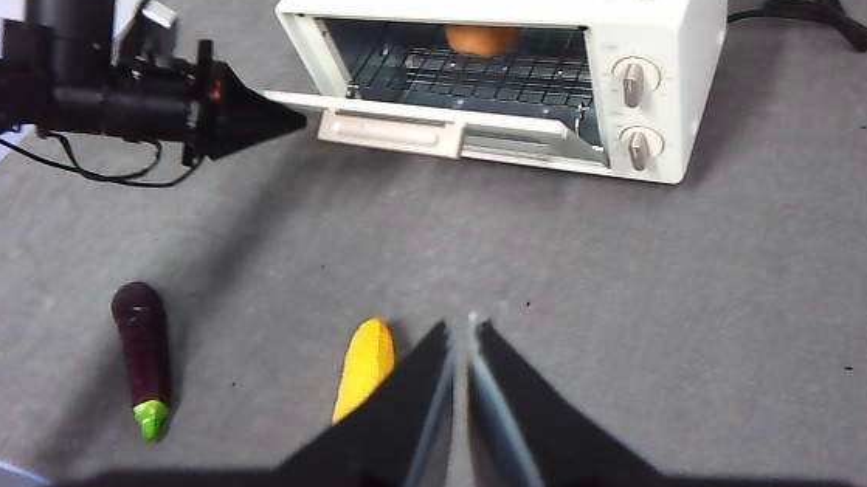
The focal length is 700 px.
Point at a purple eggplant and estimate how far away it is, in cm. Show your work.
Location: (141, 357)
Edges: (132, 283), (164, 434)
Size in pixels = √((164 − 132)² + (434 − 283)²) = 154 px
Physical size ≈ 15.4 cm
Depth = focal length × physical size ÷ size in pixels = 700 × 15.4 ÷ 154 = 70.0 cm
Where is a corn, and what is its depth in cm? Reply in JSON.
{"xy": [365, 366], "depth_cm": 57.1}
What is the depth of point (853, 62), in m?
0.702
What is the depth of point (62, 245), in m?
0.807
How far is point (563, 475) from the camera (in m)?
0.077
